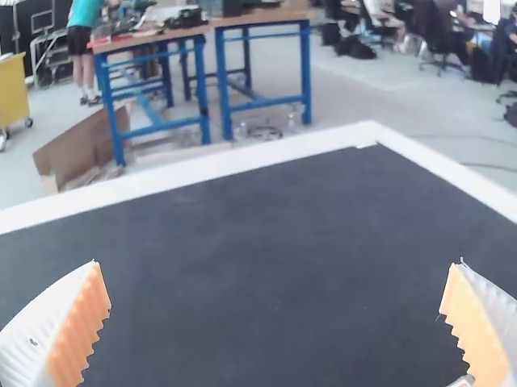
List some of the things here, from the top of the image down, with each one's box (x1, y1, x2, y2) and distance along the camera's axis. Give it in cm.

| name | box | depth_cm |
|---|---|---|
| black office chair | [414, 0, 464, 77] | 476.4 |
| black office chair | [359, 0, 397, 49] | 542.6 |
| blue workbench | [181, 9, 312, 140] | 277.7 |
| black office chair | [489, 19, 517, 103] | 410.1 |
| black bag | [322, 23, 341, 46] | 598.2 |
| blue workbench | [93, 26, 211, 165] | 437.3 |
| black bag | [334, 35, 359, 56] | 550.2 |
| black bag | [349, 42, 377, 60] | 525.1 |
| black bag | [470, 47, 494, 83] | 442.2 |
| yellow cart | [0, 52, 33, 152] | 363.7 |
| clear plastic bottle | [288, 112, 296, 130] | 314.1 |
| clear plastic bottle | [233, 121, 248, 141] | 296.0 |

